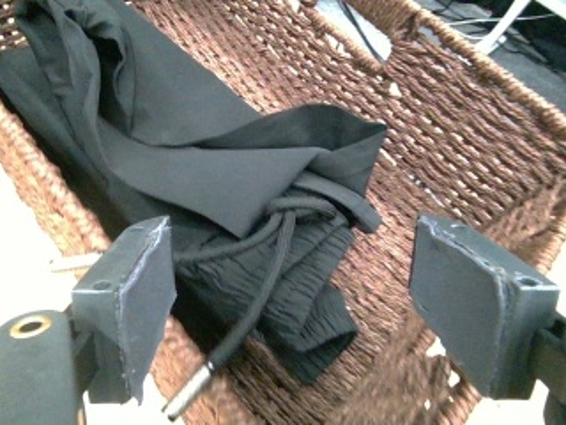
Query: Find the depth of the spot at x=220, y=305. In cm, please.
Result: 19.6 cm.
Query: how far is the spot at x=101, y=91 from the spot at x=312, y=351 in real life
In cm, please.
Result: 19.3 cm.
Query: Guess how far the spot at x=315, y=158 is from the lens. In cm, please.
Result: 23.4 cm.
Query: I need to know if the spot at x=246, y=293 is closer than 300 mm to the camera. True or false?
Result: True.
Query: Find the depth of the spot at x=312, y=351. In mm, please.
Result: 204 mm.
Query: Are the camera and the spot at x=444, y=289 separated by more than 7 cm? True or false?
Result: True.
